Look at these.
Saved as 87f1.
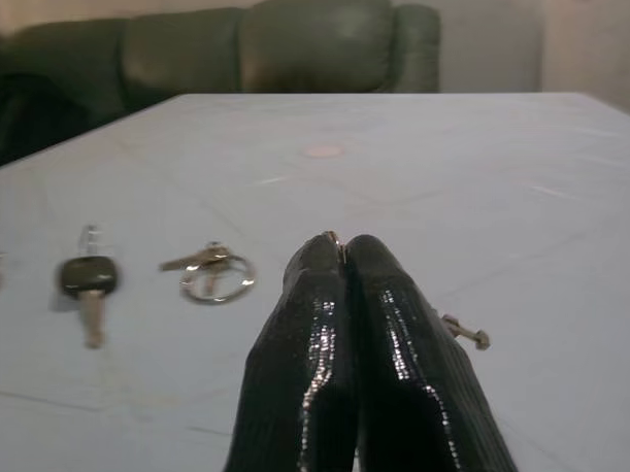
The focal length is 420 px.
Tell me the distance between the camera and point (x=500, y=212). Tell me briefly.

Roughly 12.0 inches.

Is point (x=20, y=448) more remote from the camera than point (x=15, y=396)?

No.

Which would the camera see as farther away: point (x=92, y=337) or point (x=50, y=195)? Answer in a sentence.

Point (x=50, y=195) is more distant.

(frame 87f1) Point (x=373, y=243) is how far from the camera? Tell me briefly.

Close to 3.6 inches.

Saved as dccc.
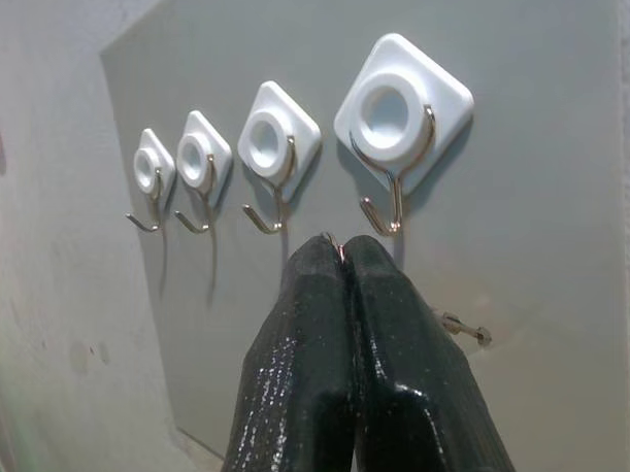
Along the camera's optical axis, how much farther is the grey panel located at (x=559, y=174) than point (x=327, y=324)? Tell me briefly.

1.7 inches behind.

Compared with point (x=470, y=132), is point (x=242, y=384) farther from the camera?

No.

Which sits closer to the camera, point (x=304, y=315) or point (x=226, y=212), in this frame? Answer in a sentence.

Point (x=304, y=315) is nearer.

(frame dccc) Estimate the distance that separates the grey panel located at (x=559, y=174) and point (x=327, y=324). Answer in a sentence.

It comes to 3.2 inches.

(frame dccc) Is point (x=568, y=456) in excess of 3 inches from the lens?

Yes.

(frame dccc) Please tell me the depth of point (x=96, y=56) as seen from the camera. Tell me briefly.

11.7 inches from the camera.

